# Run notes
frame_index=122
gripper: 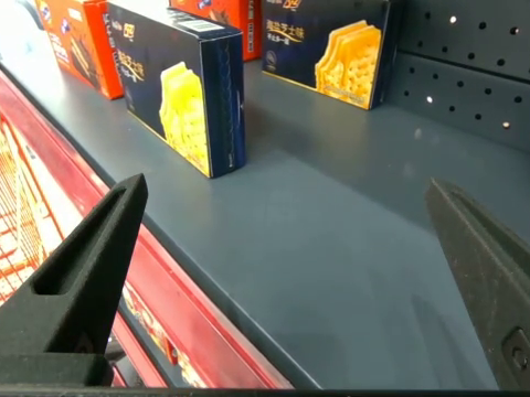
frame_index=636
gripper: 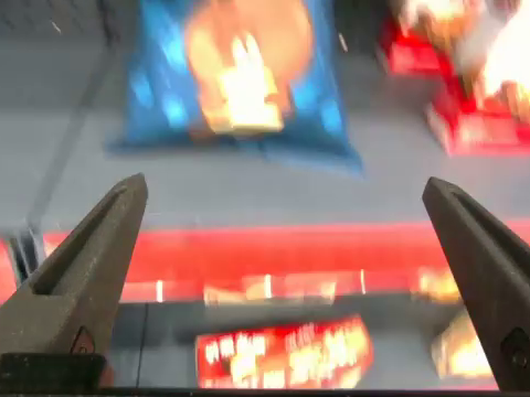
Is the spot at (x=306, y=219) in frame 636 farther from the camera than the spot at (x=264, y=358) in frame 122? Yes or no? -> yes
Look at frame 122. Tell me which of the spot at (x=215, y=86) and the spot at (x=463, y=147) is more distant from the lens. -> the spot at (x=463, y=147)
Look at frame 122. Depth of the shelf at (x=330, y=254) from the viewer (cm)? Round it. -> approximately 23 centimetres
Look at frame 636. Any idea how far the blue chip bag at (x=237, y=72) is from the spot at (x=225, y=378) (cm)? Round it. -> approximately 39 centimetres
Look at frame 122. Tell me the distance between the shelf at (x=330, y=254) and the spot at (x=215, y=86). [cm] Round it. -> approximately 13 centimetres
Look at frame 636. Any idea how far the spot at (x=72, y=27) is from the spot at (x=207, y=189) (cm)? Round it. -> approximately 30 centimetres
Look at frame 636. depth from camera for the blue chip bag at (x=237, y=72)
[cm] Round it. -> approximately 24 centimetres
